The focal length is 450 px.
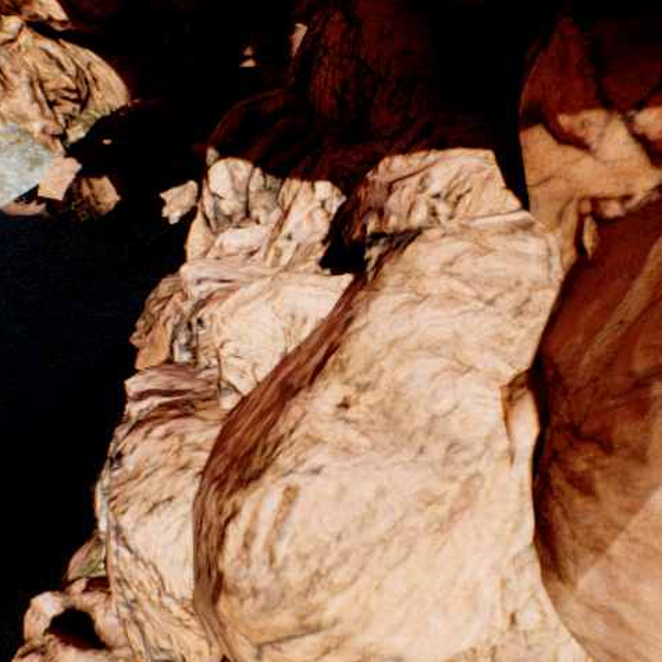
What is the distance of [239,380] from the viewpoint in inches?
331

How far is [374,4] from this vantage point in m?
14.1

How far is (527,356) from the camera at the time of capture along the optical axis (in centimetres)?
572

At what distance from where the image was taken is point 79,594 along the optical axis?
11840 millimetres

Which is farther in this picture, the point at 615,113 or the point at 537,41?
the point at 537,41

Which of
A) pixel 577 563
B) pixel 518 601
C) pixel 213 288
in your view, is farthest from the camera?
pixel 213 288

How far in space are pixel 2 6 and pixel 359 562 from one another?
35.9 metres

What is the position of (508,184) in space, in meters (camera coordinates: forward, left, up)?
(7.86, -3.17, 2.58)

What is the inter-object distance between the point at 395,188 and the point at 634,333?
5071 millimetres

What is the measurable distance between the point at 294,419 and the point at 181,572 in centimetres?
310

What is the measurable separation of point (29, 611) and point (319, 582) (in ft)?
37.2

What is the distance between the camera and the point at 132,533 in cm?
694

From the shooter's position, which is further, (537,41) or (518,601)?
(537,41)

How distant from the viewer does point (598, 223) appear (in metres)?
5.98

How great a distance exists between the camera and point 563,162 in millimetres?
6711

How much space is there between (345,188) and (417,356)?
28.9 ft

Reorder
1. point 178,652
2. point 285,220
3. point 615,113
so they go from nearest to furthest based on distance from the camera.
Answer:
point 615,113 < point 178,652 < point 285,220

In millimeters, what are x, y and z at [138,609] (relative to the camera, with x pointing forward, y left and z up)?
(7816, 3366, -4926)

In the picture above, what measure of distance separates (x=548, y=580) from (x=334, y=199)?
37.3ft

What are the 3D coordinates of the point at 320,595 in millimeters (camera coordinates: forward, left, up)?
(4532, 104, -2812)

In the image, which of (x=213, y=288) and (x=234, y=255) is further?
(x=234, y=255)

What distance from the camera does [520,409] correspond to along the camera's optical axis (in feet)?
17.2

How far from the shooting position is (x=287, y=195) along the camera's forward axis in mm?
14904
